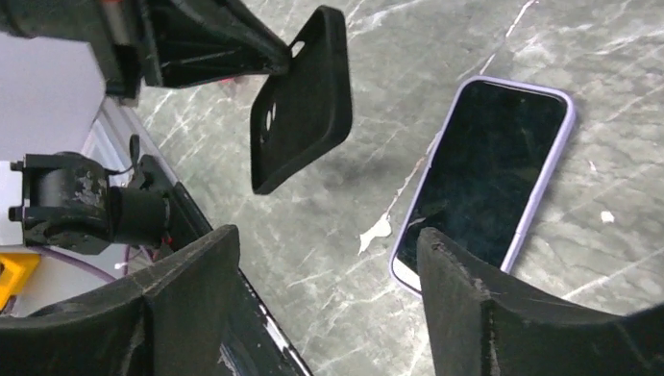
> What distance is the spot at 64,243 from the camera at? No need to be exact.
0.39 m
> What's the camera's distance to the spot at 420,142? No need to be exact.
0.31 m
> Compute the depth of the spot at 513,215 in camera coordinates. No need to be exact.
0.24 m
